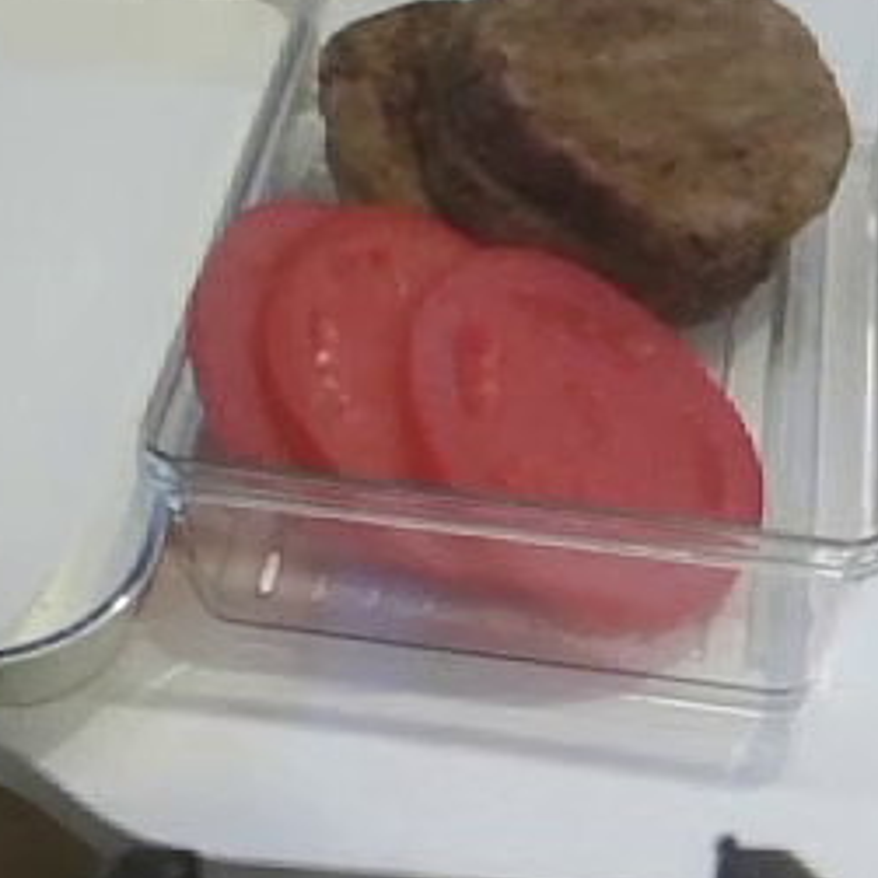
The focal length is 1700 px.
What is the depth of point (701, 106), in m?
0.374
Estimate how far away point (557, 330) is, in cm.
34.6
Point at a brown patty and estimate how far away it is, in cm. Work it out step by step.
Location: (627, 82)
Edges: (467, 11), (830, 193)
Size in pixels = sqrt((830 - 467)^2 + (193 - 11)^2) = 406 px
Physical size ≈ 8.7 cm
Depth = focal length * physical size / size in pixels = 1700 * 8.7 / 406 = 36.4 cm
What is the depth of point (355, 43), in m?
0.388
